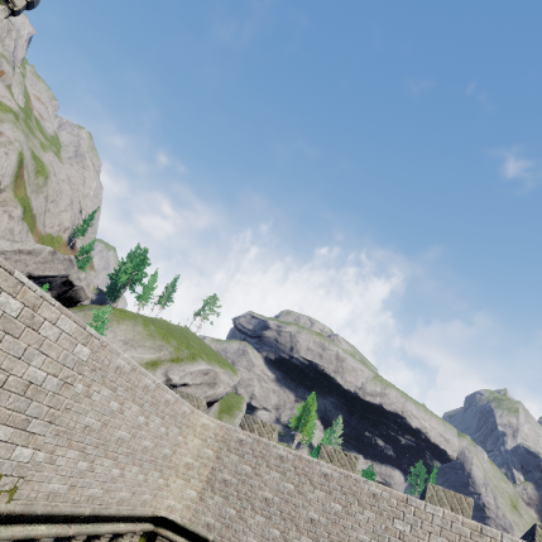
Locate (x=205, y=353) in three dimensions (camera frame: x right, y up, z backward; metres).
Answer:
(-9.78, -12.23, -57.84)

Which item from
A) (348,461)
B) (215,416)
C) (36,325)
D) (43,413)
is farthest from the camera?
(215,416)

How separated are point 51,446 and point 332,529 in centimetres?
660

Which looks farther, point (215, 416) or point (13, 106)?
point (13, 106)

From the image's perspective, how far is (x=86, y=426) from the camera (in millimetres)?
6098

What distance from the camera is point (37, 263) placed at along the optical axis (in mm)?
43933

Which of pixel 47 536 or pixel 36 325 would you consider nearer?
pixel 36 325

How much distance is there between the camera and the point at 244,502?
9.39 meters

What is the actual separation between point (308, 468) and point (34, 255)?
44107 mm

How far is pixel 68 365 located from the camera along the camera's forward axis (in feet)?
17.9

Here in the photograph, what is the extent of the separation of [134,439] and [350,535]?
5.30 metres

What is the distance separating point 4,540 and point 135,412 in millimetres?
2723

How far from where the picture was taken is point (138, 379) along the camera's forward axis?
7233mm

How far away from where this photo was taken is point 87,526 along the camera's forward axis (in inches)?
270

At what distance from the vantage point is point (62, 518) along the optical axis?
604cm

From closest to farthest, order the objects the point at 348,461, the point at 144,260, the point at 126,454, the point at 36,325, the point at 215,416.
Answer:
the point at 36,325 → the point at 126,454 → the point at 348,461 → the point at 215,416 → the point at 144,260

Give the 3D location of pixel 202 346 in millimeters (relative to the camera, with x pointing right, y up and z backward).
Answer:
(-10683, -11897, -60914)

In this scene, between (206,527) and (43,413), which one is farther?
(206,527)

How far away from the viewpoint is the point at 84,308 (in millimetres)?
49351

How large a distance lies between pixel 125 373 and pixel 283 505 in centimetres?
532

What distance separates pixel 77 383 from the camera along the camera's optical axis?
5713 mm

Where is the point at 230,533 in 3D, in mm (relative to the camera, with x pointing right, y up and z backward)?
(-973, -6205, -9070)

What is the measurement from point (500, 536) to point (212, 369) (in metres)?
48.1
